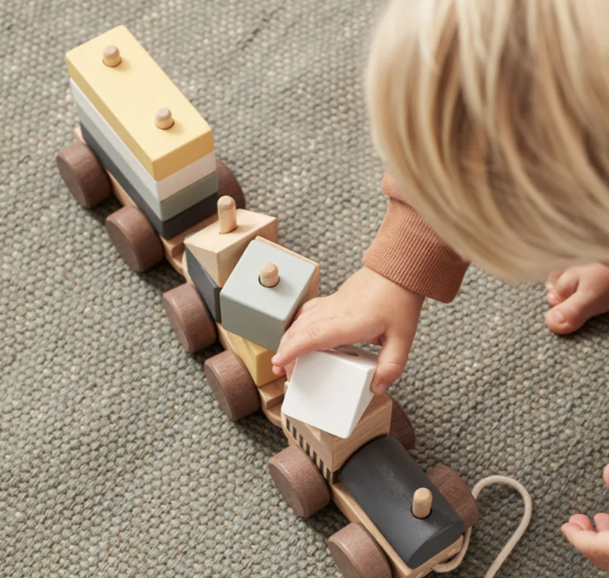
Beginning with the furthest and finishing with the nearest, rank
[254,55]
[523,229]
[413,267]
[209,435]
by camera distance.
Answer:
[254,55]
[209,435]
[413,267]
[523,229]

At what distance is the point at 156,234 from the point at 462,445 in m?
0.36

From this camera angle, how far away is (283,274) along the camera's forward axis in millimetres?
714

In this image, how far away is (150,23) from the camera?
39.8 inches

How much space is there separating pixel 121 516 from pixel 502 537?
0.35m

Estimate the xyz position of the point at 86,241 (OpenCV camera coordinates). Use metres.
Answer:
(-0.23, -0.05, 0.90)

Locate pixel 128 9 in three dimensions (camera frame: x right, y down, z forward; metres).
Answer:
(-0.21, -0.33, 1.02)

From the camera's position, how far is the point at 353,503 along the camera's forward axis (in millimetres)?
719

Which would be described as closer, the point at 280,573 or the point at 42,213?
the point at 280,573

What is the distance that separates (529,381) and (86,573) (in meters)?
0.45

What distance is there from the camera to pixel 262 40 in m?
1.00

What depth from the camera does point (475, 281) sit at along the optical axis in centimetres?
88

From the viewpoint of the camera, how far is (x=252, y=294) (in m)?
0.70

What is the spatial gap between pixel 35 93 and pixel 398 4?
660mm

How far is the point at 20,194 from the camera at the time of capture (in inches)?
35.9

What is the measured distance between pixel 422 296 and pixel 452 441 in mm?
179

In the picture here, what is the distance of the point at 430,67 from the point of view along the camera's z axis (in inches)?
15.2

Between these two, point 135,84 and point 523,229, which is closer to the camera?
point 523,229

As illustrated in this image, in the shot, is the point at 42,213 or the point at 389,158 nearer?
the point at 389,158

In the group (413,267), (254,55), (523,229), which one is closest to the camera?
(523,229)

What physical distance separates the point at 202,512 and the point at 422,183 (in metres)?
0.46

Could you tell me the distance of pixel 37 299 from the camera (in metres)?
0.86

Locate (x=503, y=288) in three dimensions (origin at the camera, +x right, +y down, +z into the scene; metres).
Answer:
(0.20, 0.00, 0.87)
